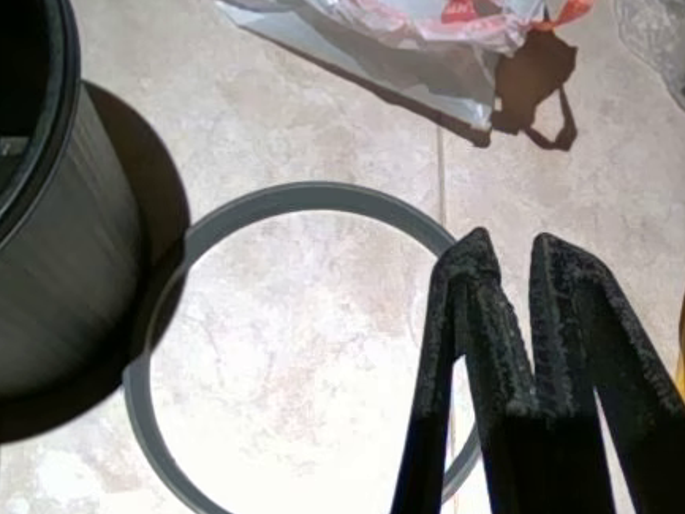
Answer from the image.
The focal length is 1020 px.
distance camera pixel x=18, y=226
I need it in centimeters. 47.2 cm
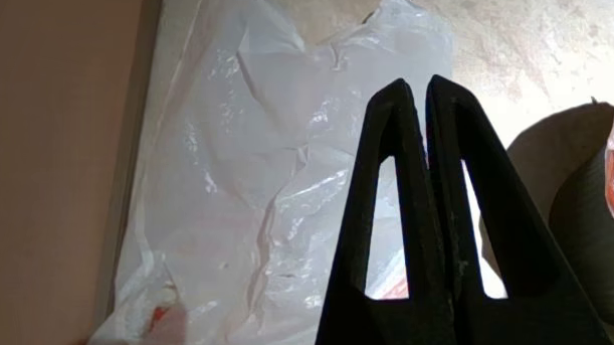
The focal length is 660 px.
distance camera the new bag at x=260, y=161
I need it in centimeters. 54.6 cm
